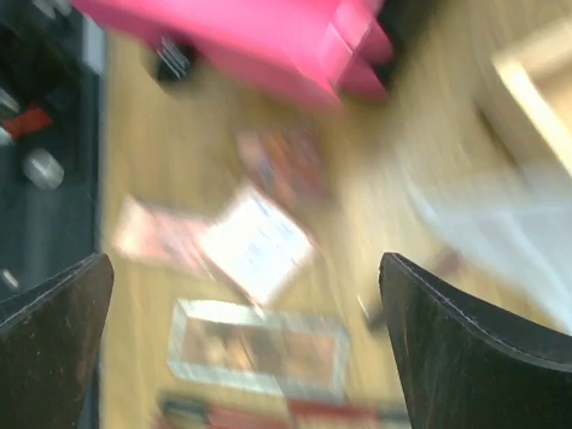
> Answer this for the image: point [86, 45] closer to the camera than point [339, 24]?
No.
> Answer this for the image: point [0, 152] closer to the camera than point [470, 391]?
No.
> Answer this for the image: point [63, 295] closer to the camera than point [274, 391]?
Yes.
